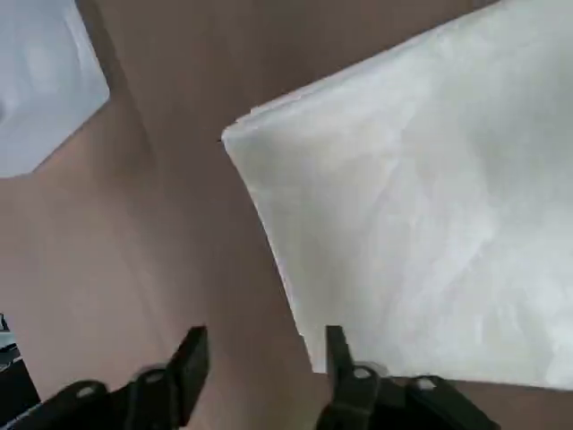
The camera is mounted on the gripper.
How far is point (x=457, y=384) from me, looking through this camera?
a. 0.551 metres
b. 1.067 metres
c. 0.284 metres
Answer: c. 0.284 metres
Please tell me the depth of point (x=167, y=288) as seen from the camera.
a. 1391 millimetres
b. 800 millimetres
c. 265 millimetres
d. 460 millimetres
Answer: d. 460 millimetres
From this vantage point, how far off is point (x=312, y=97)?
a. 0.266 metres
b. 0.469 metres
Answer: a. 0.266 metres
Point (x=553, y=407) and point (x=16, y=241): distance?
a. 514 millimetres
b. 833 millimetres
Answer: b. 833 millimetres
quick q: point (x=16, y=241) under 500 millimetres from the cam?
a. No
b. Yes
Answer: a. No
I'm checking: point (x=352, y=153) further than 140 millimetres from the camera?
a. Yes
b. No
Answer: a. Yes
